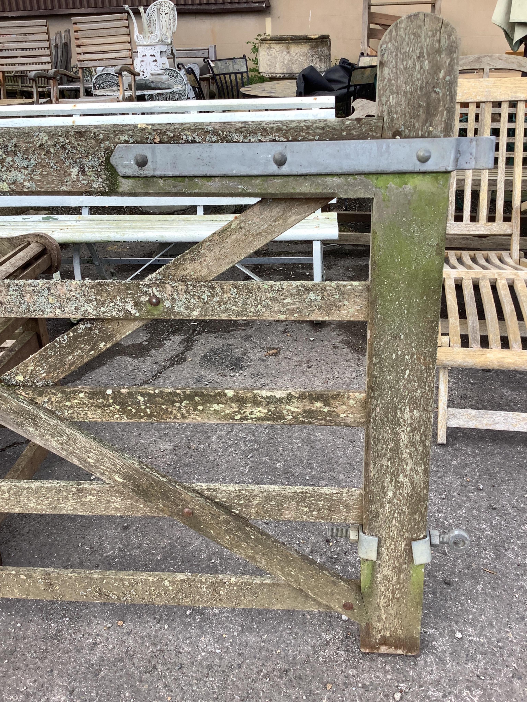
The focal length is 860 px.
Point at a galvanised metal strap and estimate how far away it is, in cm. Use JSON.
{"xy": [306, 156], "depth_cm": 143.7}
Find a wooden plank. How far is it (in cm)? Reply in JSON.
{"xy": [405, 327], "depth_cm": 154.2}
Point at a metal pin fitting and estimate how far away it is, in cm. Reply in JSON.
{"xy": [451, 539], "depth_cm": 176.7}
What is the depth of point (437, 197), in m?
1.459
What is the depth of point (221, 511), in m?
1.697
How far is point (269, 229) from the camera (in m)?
1.517
